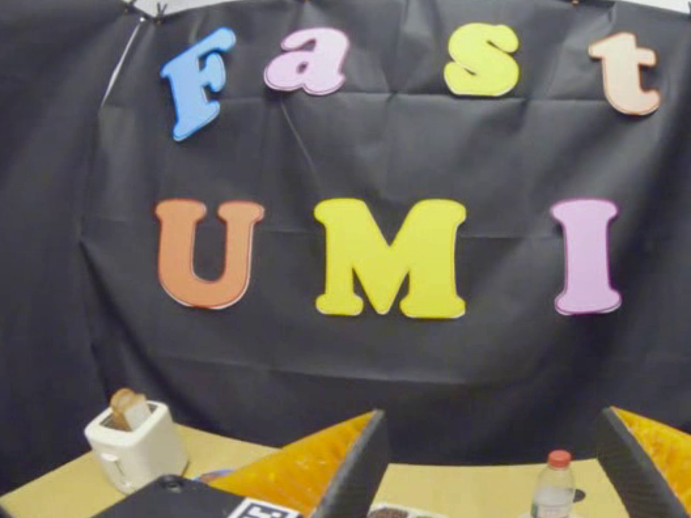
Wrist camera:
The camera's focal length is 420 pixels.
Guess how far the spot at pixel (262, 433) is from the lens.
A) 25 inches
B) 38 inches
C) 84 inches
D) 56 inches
B)
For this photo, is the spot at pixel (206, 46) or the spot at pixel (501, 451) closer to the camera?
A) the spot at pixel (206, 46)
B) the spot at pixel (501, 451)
B)
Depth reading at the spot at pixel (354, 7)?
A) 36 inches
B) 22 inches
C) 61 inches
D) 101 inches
A)
